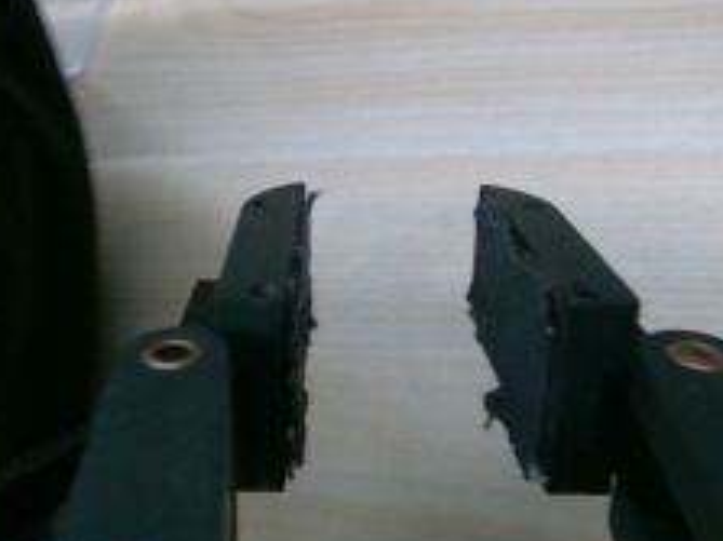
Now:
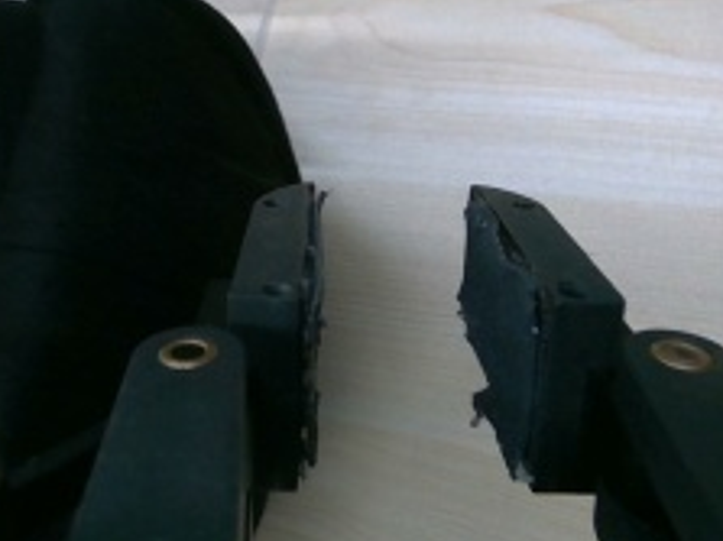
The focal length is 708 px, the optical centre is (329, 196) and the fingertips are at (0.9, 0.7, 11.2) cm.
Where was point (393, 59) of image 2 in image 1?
[248, 29]
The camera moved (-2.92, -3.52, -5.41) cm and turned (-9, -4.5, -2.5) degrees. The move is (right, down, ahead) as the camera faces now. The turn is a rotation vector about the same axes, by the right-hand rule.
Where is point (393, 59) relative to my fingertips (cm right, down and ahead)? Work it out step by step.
Same point in image 1: (248, 29)
Lens distortion: small
Without the rotation = (248, 29) rotated by (9, 4.5, 2.5) degrees = (311, -95)
Shift in y = -95 - 59 = -154 px
Pixels from centre = -95 - 196 = -291 px
Depth = (focal length * move down - pixels from centre * move ahead) / shift = (708 * (-3.52) - (-291) * (-5.41)) / (-154) = (-2492.16 - 1574.31) / (-154) = -4066.47 / (-154) = 26.4 cm
Right of the camera = (x - centre x) * depth / focal length = (393 - 329) * 26.4 / 708 = 2.4 cm
Down from the camera = (y - centre y) * depth / focal length = (59 - 196) * 26.4 / 708 = -5.1 cm
From the fingertips = (right, down, depth) - fingertips = (2.4, -5.1, 26.4) - (0.9, 0.7, 11.2) = (1.5, -5.8, 15.2) cm
Is that point where the fingertips would close? no
